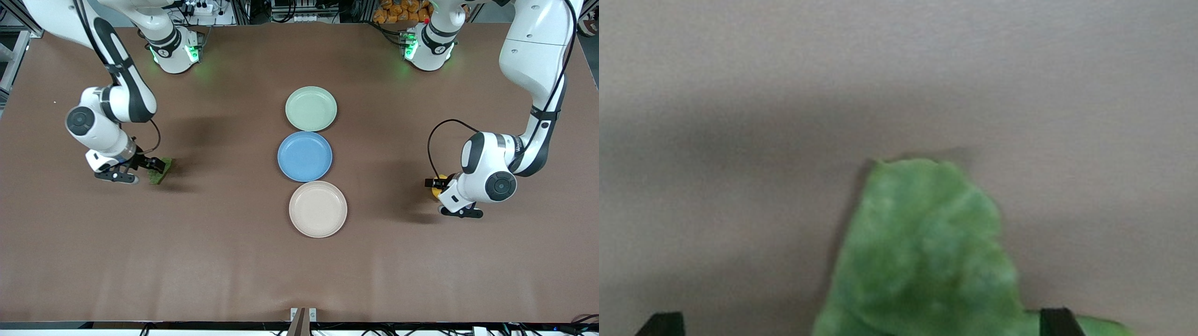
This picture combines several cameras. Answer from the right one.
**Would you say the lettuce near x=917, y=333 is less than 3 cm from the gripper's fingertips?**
No

